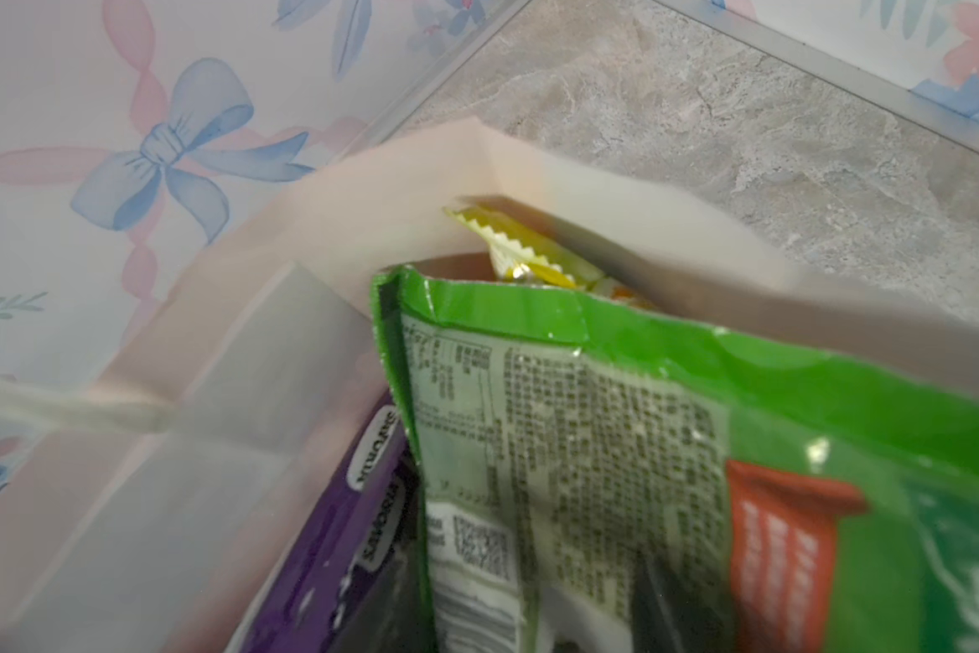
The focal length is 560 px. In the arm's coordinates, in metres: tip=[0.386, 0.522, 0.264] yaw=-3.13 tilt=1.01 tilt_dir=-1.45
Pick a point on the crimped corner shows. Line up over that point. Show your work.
Crimped corner shows: pixel (522, 260)
Where the gripper would land: (541, 592)
Offset right in the picture: about 0.002 m
Offset up in the picture: about 0.056 m
Picture right, in the arm's axes = (cos(yaw), sin(yaw)) = (cos(-3.13), sin(-3.13)) = (-1.000, -0.012)
Picture up, in the arm's axes = (-sin(yaw), cos(yaw)) = (0.012, -1.000)
Move = offset right * picture right + offset up * picture up = 0.002 * (-1.000, -0.012) + 0.056 * (0.012, -1.000) = (-0.001, -0.056) m
Target = tip + move = (0.386, 0.522) + (-0.001, -0.056) = (0.385, 0.466) m
Distance to move = sqrt((-0.001)^2 + (-0.056)^2) = 0.056 m
Already lined up (within 0.02 m)? 0.056 >= 0.02, so no
